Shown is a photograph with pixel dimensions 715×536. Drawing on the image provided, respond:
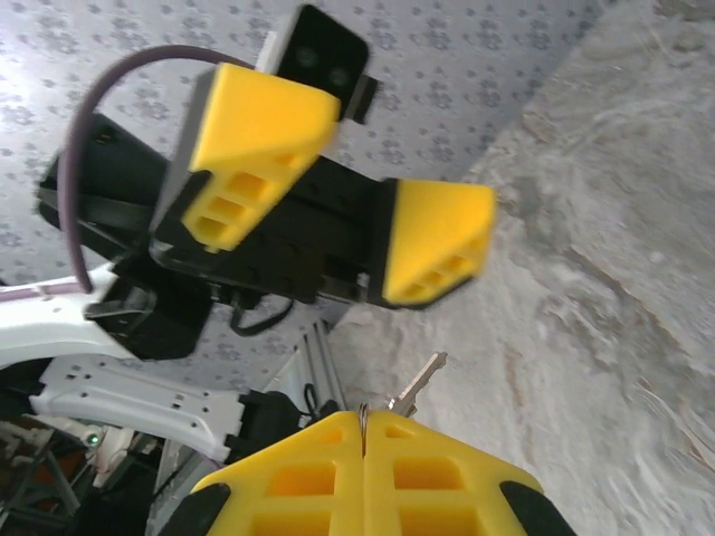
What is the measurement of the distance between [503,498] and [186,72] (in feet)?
2.189

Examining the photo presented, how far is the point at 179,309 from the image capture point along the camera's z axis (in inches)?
10.68

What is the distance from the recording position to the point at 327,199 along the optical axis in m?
0.201

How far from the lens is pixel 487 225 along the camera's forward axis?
0.505ft

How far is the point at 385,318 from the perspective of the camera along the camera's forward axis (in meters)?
0.645

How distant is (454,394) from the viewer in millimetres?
463

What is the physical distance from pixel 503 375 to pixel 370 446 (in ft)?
1.269

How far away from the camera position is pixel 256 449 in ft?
1.484

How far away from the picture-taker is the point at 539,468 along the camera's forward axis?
35.1 centimetres

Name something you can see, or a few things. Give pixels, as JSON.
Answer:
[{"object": "key", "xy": [419, 385]}, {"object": "fine wire ring", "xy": [363, 414]}]

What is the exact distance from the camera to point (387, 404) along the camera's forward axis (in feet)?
1.763

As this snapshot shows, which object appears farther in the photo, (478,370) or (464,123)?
(464,123)

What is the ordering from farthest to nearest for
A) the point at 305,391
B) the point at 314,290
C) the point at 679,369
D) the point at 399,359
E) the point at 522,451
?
the point at 305,391 > the point at 399,359 > the point at 522,451 > the point at 679,369 > the point at 314,290

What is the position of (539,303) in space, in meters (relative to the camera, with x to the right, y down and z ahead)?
(0.183, 0.035, 0.443)

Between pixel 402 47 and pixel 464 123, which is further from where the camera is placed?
pixel 464 123

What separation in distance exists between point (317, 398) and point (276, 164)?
0.591 meters

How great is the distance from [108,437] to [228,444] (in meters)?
0.971

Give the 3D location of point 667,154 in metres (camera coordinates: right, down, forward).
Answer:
(0.300, -0.111, 0.420)
